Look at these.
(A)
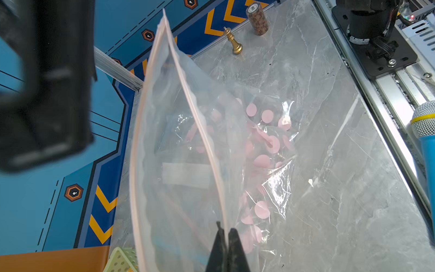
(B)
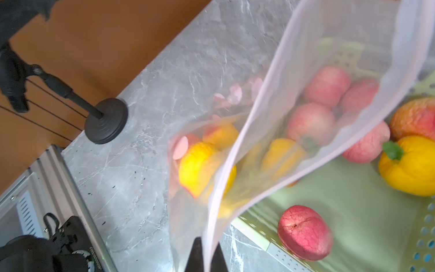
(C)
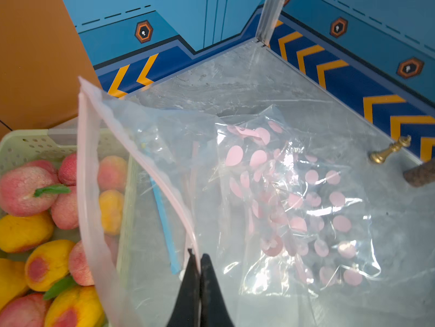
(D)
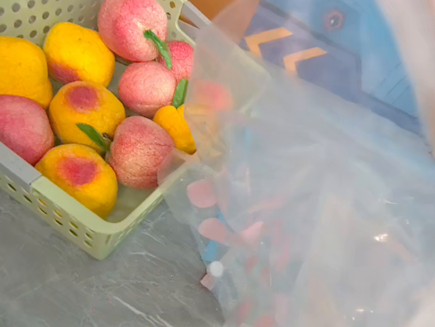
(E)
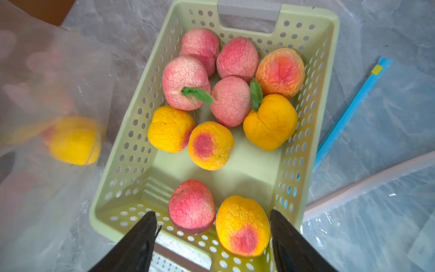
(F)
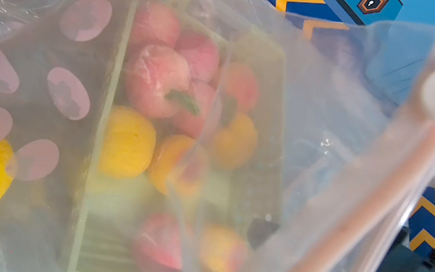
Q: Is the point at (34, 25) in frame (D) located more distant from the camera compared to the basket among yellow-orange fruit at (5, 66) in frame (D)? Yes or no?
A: yes
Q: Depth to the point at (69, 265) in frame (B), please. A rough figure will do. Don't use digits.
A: twenty-nine centimetres
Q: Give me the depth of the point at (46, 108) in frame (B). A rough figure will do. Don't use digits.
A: forty-three centimetres
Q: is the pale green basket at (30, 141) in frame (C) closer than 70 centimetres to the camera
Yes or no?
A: yes
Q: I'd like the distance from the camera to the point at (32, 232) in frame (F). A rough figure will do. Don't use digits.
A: twenty-five centimetres
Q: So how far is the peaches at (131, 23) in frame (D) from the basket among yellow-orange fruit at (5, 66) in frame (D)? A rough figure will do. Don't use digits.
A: eleven centimetres
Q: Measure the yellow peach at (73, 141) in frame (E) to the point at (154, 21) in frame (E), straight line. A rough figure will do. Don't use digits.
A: twenty-six centimetres
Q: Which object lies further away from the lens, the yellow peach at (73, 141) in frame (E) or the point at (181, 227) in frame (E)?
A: the yellow peach at (73, 141) in frame (E)
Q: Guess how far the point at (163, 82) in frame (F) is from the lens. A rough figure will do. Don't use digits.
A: thirty-two centimetres
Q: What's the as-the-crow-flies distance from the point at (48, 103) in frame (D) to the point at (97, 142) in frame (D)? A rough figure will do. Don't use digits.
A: six centimetres
